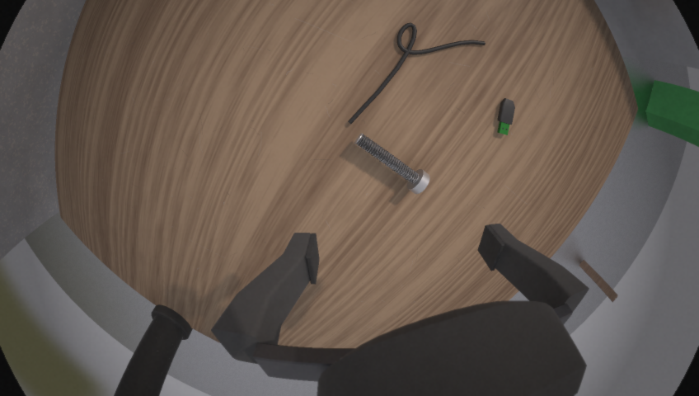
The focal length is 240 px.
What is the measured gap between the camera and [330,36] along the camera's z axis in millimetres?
170

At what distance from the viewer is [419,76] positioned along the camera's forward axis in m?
0.186

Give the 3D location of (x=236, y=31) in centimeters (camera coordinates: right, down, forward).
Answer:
(-10.3, -15.2, 16.1)

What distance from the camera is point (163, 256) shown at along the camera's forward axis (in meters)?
0.264

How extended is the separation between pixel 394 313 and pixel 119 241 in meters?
0.462

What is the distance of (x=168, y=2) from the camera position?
5.25 inches

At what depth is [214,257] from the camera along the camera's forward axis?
0.263m

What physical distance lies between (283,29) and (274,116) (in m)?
0.082

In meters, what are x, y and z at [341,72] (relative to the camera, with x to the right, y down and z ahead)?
(-0.007, -0.108, 0.184)

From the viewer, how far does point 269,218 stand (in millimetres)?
241

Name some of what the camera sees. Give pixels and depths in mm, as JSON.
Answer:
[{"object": "bolt", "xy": [394, 163], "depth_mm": 204}, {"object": "USB stick", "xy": [505, 115], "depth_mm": 193}]

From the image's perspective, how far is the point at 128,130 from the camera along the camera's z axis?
0.616 ft

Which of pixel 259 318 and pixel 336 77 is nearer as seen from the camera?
pixel 259 318

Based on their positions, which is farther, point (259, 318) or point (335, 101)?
point (335, 101)

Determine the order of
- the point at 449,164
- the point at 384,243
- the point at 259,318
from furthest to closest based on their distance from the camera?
the point at 384,243 > the point at 449,164 > the point at 259,318

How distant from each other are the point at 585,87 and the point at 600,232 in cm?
218.0

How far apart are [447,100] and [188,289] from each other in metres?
0.427

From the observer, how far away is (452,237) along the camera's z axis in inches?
10.18
